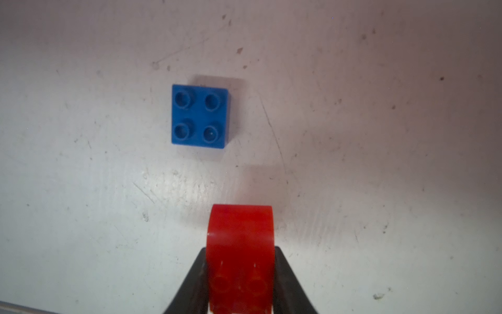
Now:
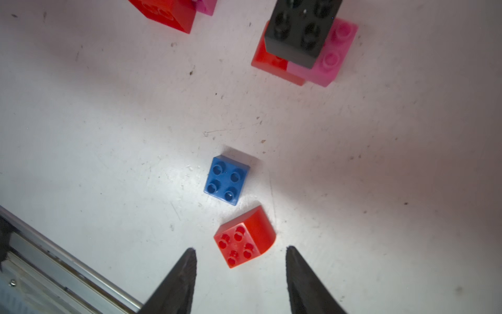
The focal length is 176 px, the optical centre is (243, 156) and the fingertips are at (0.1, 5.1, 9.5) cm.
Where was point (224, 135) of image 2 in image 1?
[182, 58]
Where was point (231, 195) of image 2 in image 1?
[213, 133]
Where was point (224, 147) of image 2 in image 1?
[188, 77]
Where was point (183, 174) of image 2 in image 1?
[139, 136]
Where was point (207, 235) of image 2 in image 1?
[197, 210]
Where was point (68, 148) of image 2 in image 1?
out of view
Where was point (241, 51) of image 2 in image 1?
out of view
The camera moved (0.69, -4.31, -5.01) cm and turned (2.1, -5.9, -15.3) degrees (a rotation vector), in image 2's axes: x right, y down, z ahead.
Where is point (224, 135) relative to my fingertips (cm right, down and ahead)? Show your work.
Same point in image 1: (182, 58)
Lens distortion: small
With the camera's turn undone = (182, 58) rotated by (-2.1, 5.9, 15.3) degrees = (228, 59)
Disparity in y = 59 - 135 = -76 px
Pixels from centre = 59 - 156 = -97 px
Depth = (focal length × move down - pixels from centre × move ahead) / disparity = (176 × (-4.31) - (-97) × (-5.01)) / (-76) = (-758.56 - 485.97) / (-76) = -1244.53 / (-76) = 16.4 cm
Right of the camera ≈ -1.7 cm
Down from the camera ≈ -1.8 cm
From the fingertips = (right, down, depth) - fingertips = (-1.7, -1.8, 16.4) - (0.1, 5.1, 9.5) = (-1.8, -6.9, 6.9) cm
Between the fingers? no
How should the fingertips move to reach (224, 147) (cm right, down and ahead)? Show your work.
Same point in image 1: (188, 77)
Lens distortion: small
With the camera's turn undone = (188, 77) rotated by (-2.1, 5.9, 15.3) degrees = (229, 77)
Disparity in y = 77 - 147 = -70 px
Pixels from centre = 77 - 156 = -79 px
Depth = (focal length × move down - pixels from centre × move ahead) / disparity = (176 × (-4.31) - (-79) × (-5.01)) / (-70) = (-758.56 - 395.79) / (-70) = -1154.35 / (-70) = 16.5 cm
Right of the camera = (x - centre x) × depth / focal length = (224 - 243) × 16.5 / 176 = -1.8 cm
Down from the camera = (y - centre y) × depth / focal length = (147 - 156) × 16.5 / 176 = -0.8 cm
From the fingertips = (right, down, depth) - fingertips = (-1.8, -0.8, 16.5) - (0.1, 5.1, 9.5) = (-1.9, -5.9, 7.0) cm
Between the fingers? no
